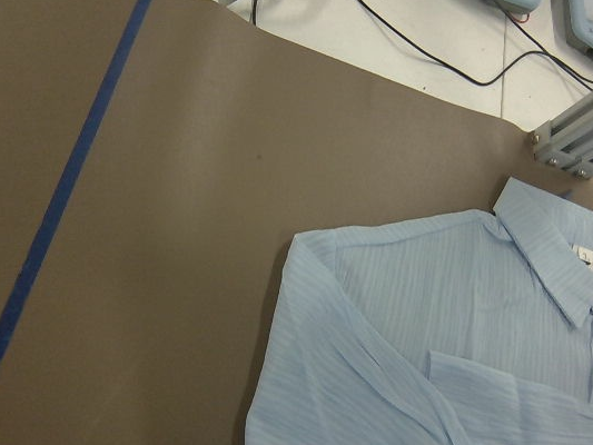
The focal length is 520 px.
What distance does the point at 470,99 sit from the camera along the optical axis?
2.066 feet

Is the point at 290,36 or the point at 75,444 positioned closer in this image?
the point at 75,444

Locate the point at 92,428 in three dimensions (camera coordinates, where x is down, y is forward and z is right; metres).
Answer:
(0.122, 0.309, -0.120)

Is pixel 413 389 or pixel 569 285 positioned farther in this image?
pixel 569 285

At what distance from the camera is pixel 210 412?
0.33 metres

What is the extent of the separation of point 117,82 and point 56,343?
19.2cm

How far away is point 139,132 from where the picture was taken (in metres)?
0.38

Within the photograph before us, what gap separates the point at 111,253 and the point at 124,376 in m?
0.08

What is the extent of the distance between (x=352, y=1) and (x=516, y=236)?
0.36 m

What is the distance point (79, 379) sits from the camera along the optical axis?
316 millimetres

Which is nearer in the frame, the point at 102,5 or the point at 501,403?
the point at 501,403

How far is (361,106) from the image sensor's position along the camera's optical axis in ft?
1.47

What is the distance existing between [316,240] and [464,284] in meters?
0.13

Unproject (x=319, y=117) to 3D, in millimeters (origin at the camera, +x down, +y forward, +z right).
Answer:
(-88, 432, 20)

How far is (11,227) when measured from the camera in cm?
33.5

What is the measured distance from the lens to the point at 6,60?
372mm

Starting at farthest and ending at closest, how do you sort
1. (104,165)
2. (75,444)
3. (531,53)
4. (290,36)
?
(531,53) → (290,36) → (104,165) → (75,444)

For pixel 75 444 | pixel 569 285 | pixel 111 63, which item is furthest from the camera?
pixel 569 285

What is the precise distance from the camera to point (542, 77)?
0.68 m

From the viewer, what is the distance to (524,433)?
1.254ft

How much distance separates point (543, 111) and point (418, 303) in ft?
1.31

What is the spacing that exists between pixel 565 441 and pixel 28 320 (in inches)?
15.47

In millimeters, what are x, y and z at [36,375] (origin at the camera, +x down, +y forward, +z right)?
(90, 311, -154)
